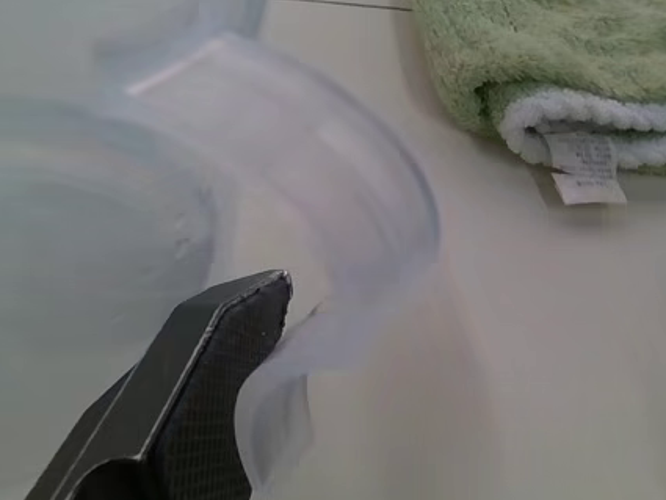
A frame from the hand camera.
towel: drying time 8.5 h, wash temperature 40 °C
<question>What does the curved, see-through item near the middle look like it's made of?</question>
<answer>It looks like it's made of clear plastic.</answer>
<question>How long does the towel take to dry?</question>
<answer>The towel takes 8.5 h to dry.</answer>
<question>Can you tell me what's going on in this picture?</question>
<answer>A black gripper jaw is up against a curved piece of clear plastic on a pale surface, with a folded green and white cloth at the top right.</answer>
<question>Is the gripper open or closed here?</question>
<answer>Can't tell; only one jaw is clearly visible</answer>
<question>In three-dimensional space, how far apart are point (561, 298) and the green cloth @ (572, 36)?</question>
<answer>113 millimeters</answer>
